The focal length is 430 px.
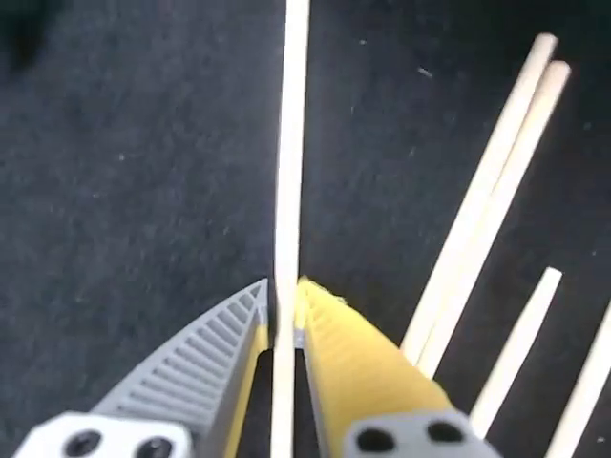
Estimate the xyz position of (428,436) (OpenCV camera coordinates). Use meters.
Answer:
(0.023, 0.036, 0.074)

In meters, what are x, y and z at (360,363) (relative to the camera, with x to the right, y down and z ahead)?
(0.015, 0.032, 0.098)

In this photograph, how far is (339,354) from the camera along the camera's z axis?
10.2 centimetres

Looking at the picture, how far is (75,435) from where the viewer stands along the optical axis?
0.072m

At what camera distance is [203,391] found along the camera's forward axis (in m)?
0.088

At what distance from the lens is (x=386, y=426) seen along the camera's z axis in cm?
7.6

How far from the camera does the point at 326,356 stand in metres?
0.102

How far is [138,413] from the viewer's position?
0.082 m

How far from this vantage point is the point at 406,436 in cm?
7.3

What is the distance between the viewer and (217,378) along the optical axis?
0.092m
